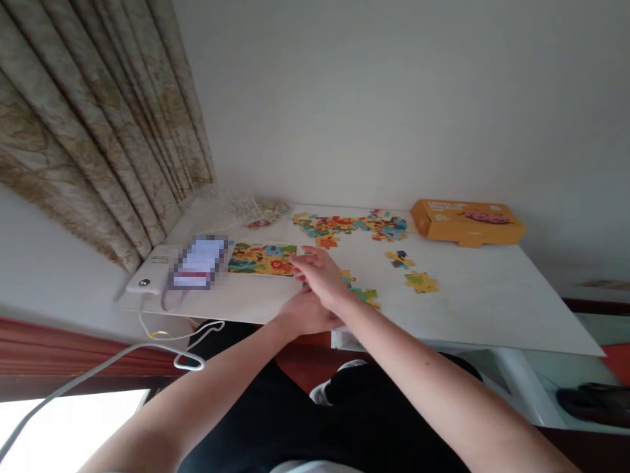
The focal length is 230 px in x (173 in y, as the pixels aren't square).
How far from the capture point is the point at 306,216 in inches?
25.91

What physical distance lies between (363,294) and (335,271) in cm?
15.6

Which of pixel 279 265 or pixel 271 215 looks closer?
pixel 279 265

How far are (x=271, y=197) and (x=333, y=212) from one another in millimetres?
194

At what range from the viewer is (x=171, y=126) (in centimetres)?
44.3

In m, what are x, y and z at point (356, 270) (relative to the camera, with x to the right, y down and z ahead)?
(0.092, 0.106, 0.546)

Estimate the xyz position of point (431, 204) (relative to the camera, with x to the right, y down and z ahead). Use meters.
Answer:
(0.314, -0.117, 0.680)

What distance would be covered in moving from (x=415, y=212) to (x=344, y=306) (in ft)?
1.606

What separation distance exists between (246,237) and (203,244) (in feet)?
0.389

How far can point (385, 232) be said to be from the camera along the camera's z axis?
25.70 inches

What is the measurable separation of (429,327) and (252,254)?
41.2 cm

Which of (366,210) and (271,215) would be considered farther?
(366,210)

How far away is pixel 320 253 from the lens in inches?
17.19

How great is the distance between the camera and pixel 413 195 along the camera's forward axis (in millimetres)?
797

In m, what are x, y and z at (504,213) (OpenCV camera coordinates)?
(0.490, -0.079, 0.671)

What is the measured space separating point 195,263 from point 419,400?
45.9 cm

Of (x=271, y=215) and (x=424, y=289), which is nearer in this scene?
(x=424, y=289)

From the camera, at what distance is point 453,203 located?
69.0cm

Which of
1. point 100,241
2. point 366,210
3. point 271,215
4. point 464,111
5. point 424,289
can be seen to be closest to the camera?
point 100,241

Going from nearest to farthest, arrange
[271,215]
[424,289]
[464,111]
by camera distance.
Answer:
[424,289] → [271,215] → [464,111]

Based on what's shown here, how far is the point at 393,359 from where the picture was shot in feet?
1.010

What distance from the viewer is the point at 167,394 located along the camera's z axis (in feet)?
0.901

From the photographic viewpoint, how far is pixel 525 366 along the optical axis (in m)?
0.693
